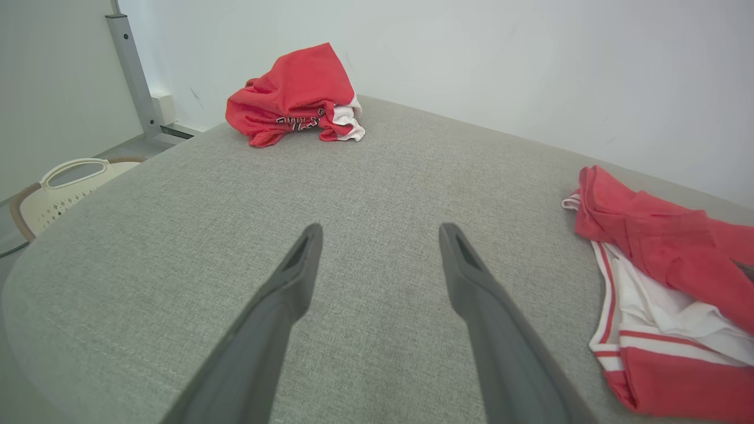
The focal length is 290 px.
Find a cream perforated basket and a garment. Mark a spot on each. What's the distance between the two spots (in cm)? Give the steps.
Cream perforated basket: pixel (59, 198), depth: about 51.7 cm
Garment: pixel (299, 99), depth: about 30.3 cm
Difference across the image: about 53.7 cm
Depth difference = 51.7 - 30.3 = 21.4 cm
Total distance = sqrt(difference across the image^2 + depth difference^2) = sqrt(53.7^2 + 21.4^2) = 57.8 cm
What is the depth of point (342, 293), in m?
0.20
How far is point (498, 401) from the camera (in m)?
0.06
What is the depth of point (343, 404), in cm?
15.4
